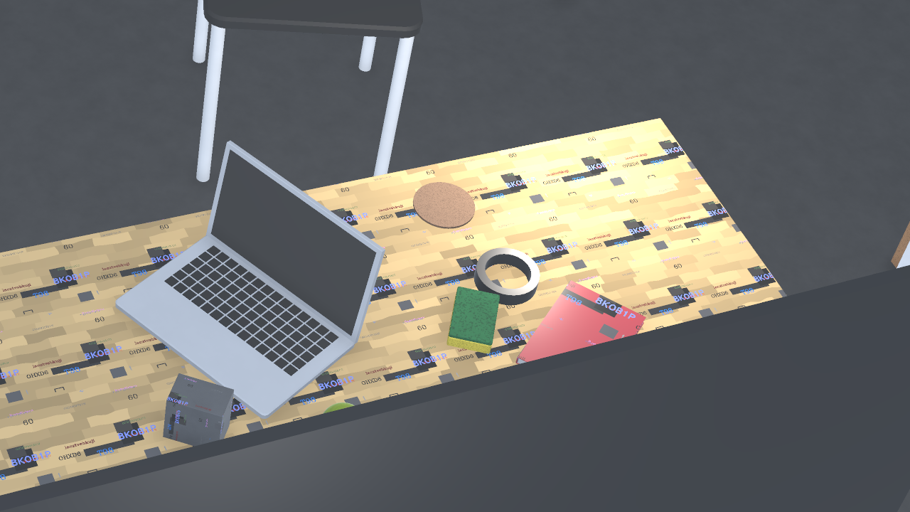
sensor-to-sponge seen at (473, 320) distance:
3.1 meters
distance camera to the coaster seen at (443, 205):
3.3 meters
the laptop seen at (261, 288) z distance from camera:
3.1 meters
measured depth of pixel (815, 392):
2.7 meters
pixel (266, 349) depth from viewpoint:
3.0 meters
the sponge seen at (473, 320)–the coaster seen at (443, 205) distance:
0.3 meters
